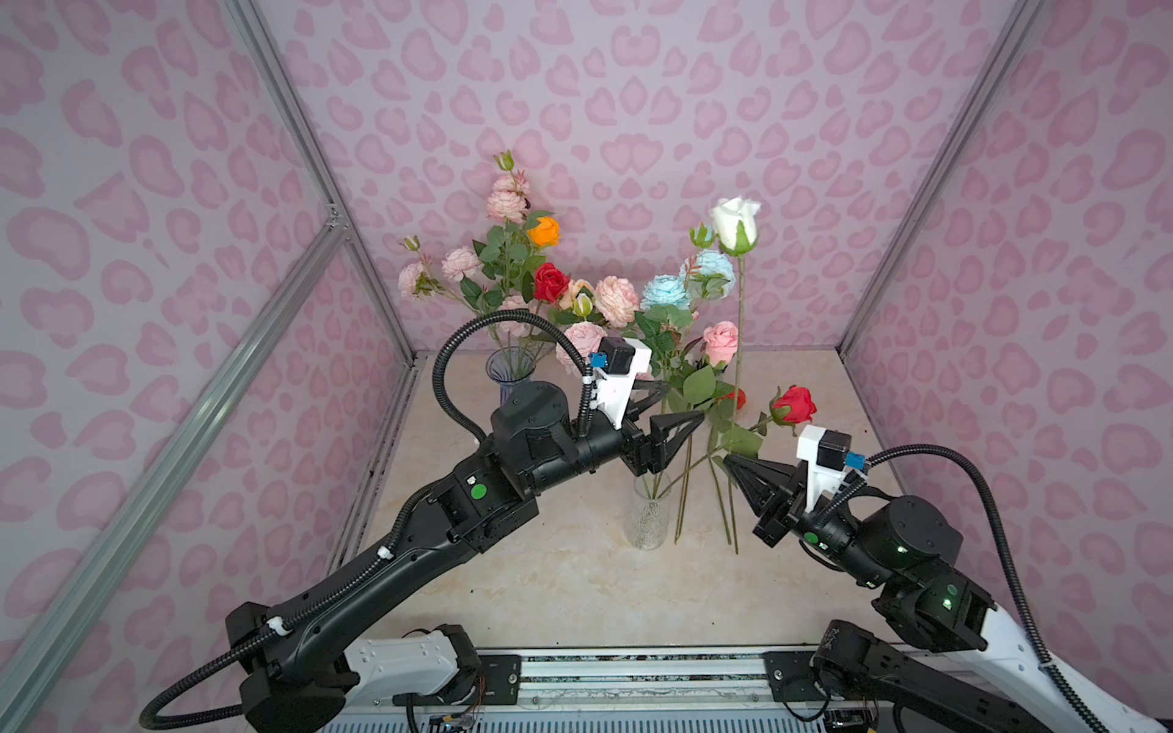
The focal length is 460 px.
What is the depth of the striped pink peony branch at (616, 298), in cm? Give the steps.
Edges: (598, 281), (634, 316)
Actual span ≈ 7.5 cm
Span in pixels = √((634 - 598)² + (316 - 281)²) = 50 px
Distance from the camera = focal length · actual span / span in pixels = 460 · 7.5 / 50 = 69.0 cm
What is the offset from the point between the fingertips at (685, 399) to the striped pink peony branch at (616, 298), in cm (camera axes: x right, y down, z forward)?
-7.9, -14.8, 13.2
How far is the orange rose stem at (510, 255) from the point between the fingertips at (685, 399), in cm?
49.0
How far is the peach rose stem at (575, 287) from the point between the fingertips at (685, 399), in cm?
27.8
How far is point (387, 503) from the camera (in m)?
0.96
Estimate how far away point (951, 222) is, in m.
0.90
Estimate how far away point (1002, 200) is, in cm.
79.4
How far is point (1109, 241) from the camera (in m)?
0.63
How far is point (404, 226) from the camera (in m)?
0.99
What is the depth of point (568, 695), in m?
0.73
